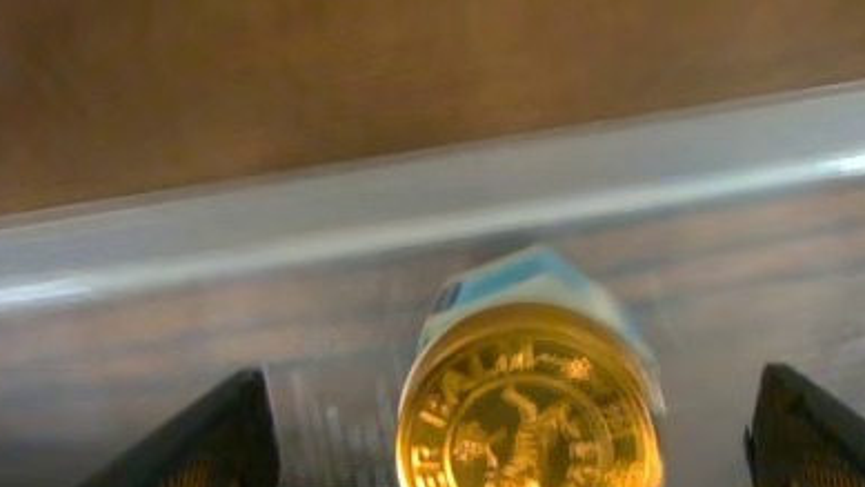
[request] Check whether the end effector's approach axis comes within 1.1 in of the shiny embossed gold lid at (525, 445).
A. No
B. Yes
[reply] B
